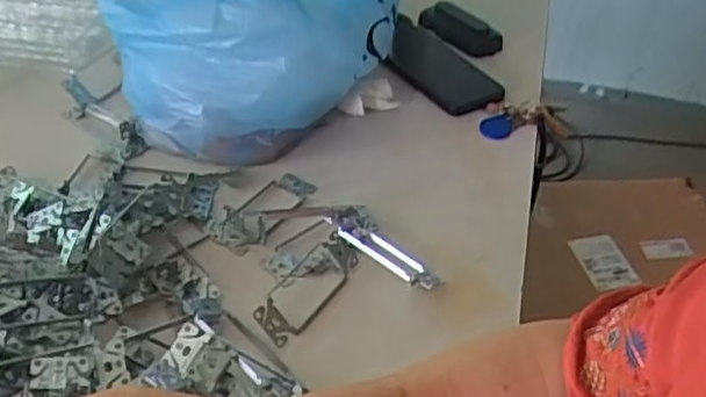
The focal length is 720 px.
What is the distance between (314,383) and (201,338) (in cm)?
8.8

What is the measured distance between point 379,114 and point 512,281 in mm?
238

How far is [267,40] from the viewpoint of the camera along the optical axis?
0.621 metres

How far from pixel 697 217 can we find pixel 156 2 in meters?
0.892

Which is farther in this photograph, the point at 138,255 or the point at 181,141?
the point at 181,141

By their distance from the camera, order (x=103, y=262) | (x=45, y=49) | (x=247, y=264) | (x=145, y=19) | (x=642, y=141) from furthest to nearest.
(x=642, y=141), (x=45, y=49), (x=145, y=19), (x=247, y=264), (x=103, y=262)

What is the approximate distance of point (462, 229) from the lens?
2.032ft

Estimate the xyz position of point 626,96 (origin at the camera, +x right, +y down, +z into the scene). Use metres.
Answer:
(0.726, -0.270, 1.921)

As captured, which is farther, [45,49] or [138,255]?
[45,49]

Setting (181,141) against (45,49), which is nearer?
(181,141)

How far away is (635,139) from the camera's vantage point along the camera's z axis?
1.893 m

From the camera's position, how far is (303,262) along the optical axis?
567 millimetres

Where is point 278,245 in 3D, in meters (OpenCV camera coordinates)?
(-0.061, 0.038, 0.585)

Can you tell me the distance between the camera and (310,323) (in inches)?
21.07

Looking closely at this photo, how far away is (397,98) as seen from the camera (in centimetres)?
74.2

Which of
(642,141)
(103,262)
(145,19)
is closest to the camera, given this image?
(103,262)

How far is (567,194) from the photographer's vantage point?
44.21 inches

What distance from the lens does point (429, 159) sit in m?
0.699

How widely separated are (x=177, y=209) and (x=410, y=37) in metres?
0.382

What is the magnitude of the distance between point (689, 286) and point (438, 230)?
271 mm

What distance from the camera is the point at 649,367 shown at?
0.372m

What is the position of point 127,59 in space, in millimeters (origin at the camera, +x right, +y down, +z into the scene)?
(-211, -130, 676)

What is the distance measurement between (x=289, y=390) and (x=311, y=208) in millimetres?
189
